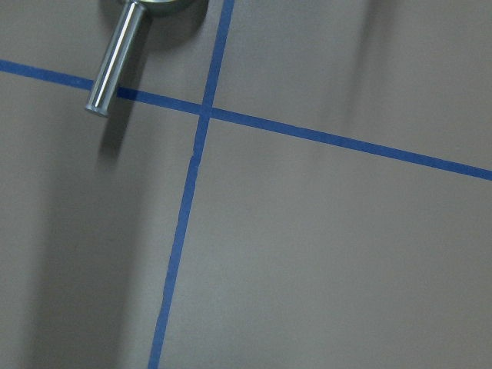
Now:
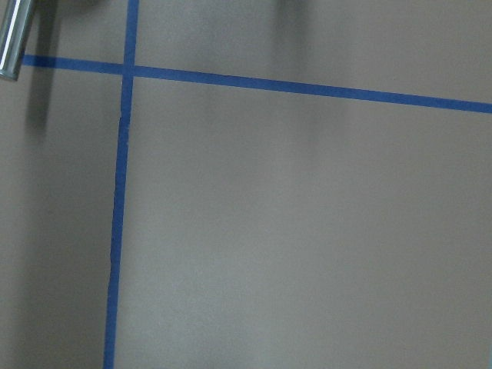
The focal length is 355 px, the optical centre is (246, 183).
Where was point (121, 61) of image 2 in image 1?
[200, 102]
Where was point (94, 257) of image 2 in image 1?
[148, 287]
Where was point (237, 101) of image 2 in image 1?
[304, 152]
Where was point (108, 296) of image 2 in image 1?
[156, 327]
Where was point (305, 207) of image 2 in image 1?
[355, 263]
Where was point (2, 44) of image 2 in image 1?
[100, 82]
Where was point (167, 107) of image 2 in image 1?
[238, 151]
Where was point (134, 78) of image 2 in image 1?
[210, 119]
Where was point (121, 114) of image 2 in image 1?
[193, 153]
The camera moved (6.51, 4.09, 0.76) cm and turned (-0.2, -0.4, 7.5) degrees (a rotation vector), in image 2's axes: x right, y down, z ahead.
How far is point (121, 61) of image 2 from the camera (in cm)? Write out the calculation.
Same point in image 1: (200, 102)
Lens distortion: small
With the camera's turn undone = (200, 102) rotated by (0.2, 0.4, -7.5) degrees = (192, 107)
Shift in x = 192 - 121 = 71 px
Pixels from centre = 192 - 246 = -54 px
Depth = (focal length · move right - pixels from centre · move ahead) / shift = (355 · 6.51 - (-54) · 0.76) / 71 = (2311.05 - (-41.04)) / 71 = 2352.09 / 71 = 33.1 cm
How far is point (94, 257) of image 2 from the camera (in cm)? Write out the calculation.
Same point in image 1: (148, 287)
Lens distortion: small
With the camera's turn undone = (148, 287) rotated by (0.2, 0.4, -7.5) degrees = (165, 297)
Shift in x = 165 - 94 = 71 px
Pixels from centre = 165 - 246 = -81 px
Depth = (focal length · move right - pixels from centre · move ahead) / shift = (355 · 6.51 - (-81) · 0.76) / 71 = (2311.05 - (-61.56)) / 71 = 2372.61 / 71 = 33.4 cm
